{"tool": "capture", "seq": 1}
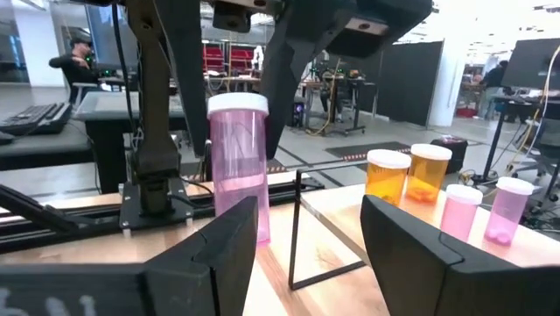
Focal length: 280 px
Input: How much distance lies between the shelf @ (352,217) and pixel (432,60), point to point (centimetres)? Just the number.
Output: 542
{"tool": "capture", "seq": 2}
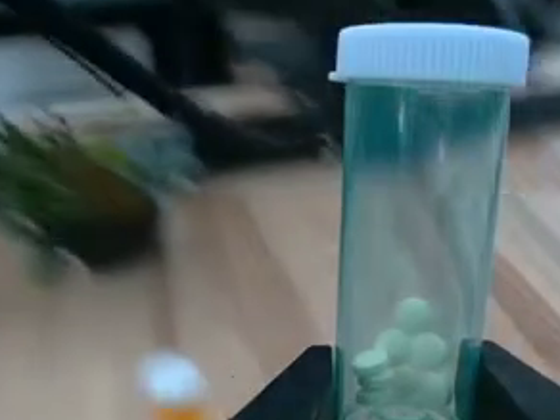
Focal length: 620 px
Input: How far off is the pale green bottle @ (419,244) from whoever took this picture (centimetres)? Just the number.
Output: 9
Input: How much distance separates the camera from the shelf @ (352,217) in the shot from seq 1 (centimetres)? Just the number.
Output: 31
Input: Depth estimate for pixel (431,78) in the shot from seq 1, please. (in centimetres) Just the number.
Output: 489
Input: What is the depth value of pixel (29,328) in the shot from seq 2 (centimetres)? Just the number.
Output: 43
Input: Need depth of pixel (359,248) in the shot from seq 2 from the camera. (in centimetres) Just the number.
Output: 9
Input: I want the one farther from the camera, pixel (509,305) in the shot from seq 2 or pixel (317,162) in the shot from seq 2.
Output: pixel (317,162) in the shot from seq 2
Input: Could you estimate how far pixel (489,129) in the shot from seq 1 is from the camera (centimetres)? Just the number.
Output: 493
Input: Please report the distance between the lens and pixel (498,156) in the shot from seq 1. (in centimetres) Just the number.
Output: 306
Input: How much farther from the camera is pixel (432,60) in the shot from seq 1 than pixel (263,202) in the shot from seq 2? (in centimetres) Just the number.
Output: 425
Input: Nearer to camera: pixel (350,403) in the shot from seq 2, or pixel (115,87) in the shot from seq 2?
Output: pixel (350,403) in the shot from seq 2
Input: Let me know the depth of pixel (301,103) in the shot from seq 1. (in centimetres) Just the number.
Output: 495
